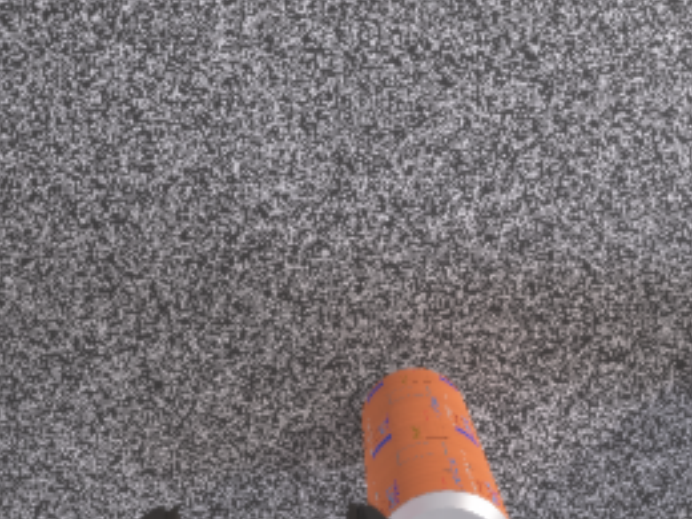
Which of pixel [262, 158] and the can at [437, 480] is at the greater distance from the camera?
The more distant is pixel [262, 158].
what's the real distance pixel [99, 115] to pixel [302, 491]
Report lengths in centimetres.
They're about 21.5 cm apart.
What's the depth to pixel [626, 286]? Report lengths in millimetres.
The camera is 412 mm from pixel [626, 286].
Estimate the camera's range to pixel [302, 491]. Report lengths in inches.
The camera is 17.1 in from pixel [302, 491].
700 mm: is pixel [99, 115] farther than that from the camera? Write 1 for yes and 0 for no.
0
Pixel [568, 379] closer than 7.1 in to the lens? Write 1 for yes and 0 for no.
0
